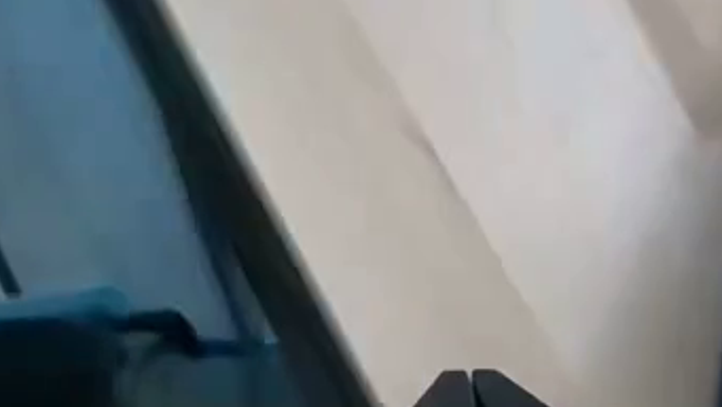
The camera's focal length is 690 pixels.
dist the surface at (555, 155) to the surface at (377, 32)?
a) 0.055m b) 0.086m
a
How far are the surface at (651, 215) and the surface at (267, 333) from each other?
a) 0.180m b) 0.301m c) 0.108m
c
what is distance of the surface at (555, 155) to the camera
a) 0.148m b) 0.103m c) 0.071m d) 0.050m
a
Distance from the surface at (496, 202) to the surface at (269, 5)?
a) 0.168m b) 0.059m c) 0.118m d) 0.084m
d
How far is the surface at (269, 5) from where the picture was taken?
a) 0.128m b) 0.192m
b
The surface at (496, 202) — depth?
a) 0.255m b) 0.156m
b
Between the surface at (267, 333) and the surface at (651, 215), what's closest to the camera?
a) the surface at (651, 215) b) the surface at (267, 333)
a
